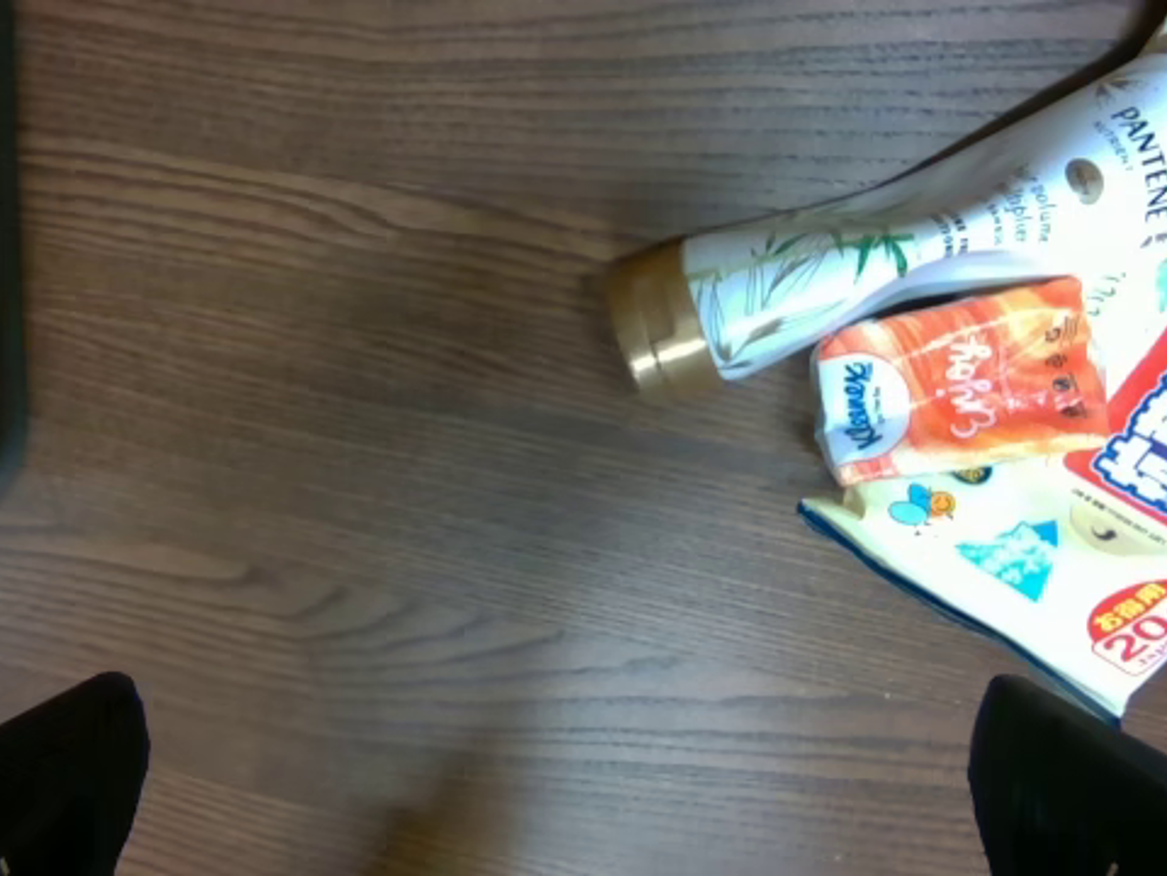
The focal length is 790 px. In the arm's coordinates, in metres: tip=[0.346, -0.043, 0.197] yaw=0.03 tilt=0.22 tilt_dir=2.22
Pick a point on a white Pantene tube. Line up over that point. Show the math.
White Pantene tube: at (1160, 171)
Spot straight below the gripper: (614, 380)
Offset right in the image ~ 0.139 m
Offset up in the image ~ 0.072 m
Image right, in the arm's axes = (cos(yaw), sin(yaw)) = (cos(0.03), sin(0.03)) = (1.000, 0.030)
Image up, in the arm's axes = (-sin(yaw), cos(yaw)) = (-0.030, 1.000)
Move = offset right * image right + offset up * image up = 0.139 * (1.000, 0.030) + 0.072 * (-0.030, 1.000) = (0.137, 0.076) m
New position = tip + move = (0.346, -0.043) + (0.137, 0.076) = (0.483, 0.033) m
Distance to move = sqrt(0.137**2 + 0.076**2) = 0.157 m
Already lined up (within 0.02 m)? 0.157 >= 0.02, so no
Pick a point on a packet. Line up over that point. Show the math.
Packet: at (961, 385)
Spot straight below the gripper: (614, 380)
Offset right in the image ~ 0.105 m
Offset up in the image ~ 0.012 m
Image right, in the arm's axes = (cos(yaw), sin(yaw)) = (cos(0.03), sin(0.03)) = (1.000, 0.030)
Image up, in the arm's axes = (-sin(yaw), cos(yaw)) = (-0.030, 1.000)
Move = offset right * image right + offset up * image up = 0.105 * (1.000, 0.030) + 0.012 * (-0.030, 1.000) = (0.105, 0.015) m
New position = tip + move = (0.346, -0.043) + (0.105, 0.015) = (0.451, -0.028) m
Distance to move = sqrt(0.105**2 + 0.015**2) = 0.106 m
Already lined up (within 0.02 m)? 0.106 >= 0.02, so no
